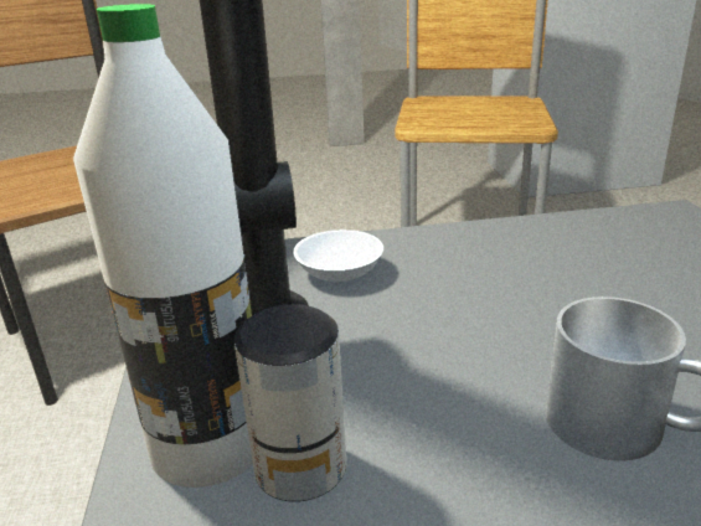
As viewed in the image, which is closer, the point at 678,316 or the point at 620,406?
the point at 620,406

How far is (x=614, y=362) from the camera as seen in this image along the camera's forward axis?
41.9cm

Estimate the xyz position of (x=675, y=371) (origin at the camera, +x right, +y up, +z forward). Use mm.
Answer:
(223, -75, 432)

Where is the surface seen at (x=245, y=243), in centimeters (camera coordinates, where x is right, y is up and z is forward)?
(-9.0, 1.6, 54.8)

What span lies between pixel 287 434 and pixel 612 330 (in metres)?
0.27

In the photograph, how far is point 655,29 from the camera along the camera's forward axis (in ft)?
7.34

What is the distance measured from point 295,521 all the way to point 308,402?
0.09 metres

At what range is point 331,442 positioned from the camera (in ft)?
1.39

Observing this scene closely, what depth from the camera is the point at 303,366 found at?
38.4cm

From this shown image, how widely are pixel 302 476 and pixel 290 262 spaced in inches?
14.27

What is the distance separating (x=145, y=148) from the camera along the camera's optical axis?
348 mm

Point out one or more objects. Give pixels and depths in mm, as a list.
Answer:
- mug (618, 391): 428 mm
- can (293, 400): 393 mm
- bowl (339, 254): 752 mm
- bottle (168, 251): 370 mm

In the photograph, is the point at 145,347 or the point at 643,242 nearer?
the point at 145,347

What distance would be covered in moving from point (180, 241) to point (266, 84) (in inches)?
6.82

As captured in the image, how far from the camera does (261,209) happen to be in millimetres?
525

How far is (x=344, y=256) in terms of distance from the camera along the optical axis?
0.75m

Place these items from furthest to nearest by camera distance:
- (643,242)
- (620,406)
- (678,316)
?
1. (643,242)
2. (678,316)
3. (620,406)

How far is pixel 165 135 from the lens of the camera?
0.35m
